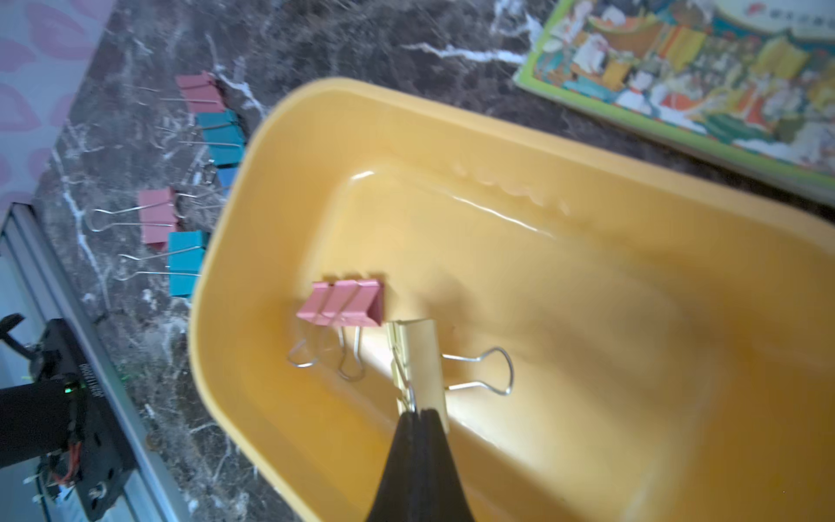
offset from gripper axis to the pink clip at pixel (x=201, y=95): 190 mm left, then 96 mm up.
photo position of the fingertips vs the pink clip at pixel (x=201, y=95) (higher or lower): Lower.
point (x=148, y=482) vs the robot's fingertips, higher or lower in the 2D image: Lower.
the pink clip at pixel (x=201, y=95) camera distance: 257 mm.
